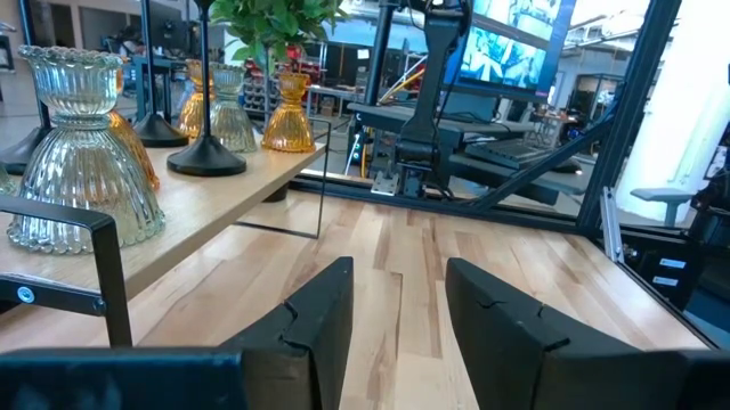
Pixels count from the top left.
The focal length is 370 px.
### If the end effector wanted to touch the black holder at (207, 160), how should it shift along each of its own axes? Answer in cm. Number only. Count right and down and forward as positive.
(-19.3, 3.5, 31.2)

